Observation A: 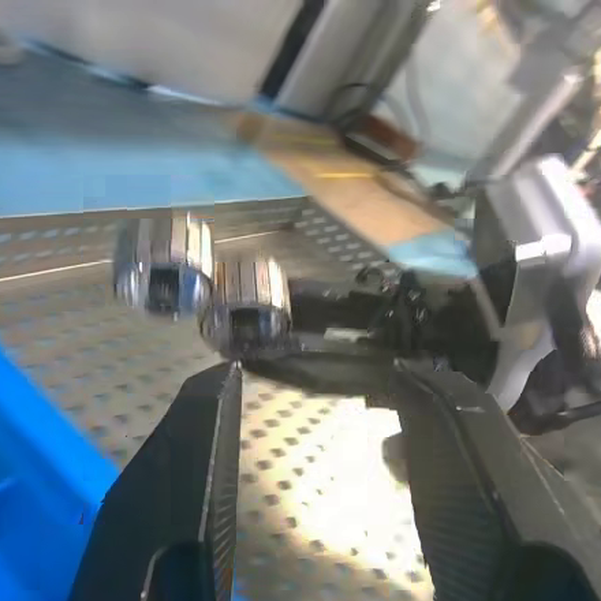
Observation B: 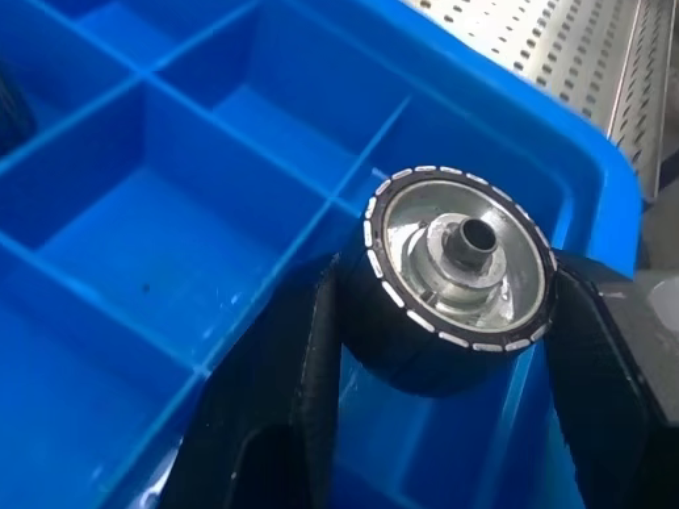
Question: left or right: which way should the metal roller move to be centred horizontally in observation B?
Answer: left

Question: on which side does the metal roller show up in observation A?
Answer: left

